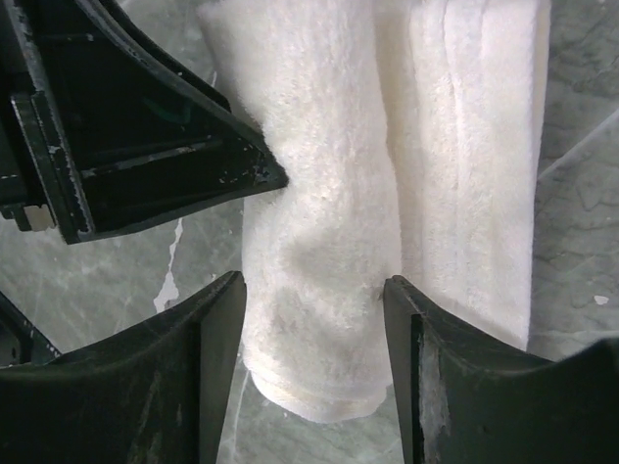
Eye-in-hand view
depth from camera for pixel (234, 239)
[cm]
25 cm
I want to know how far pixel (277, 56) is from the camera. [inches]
6 in
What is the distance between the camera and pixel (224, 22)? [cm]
15 cm
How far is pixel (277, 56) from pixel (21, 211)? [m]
0.09 m
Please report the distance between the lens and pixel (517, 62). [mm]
126 mm
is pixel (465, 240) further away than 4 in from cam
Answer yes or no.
yes
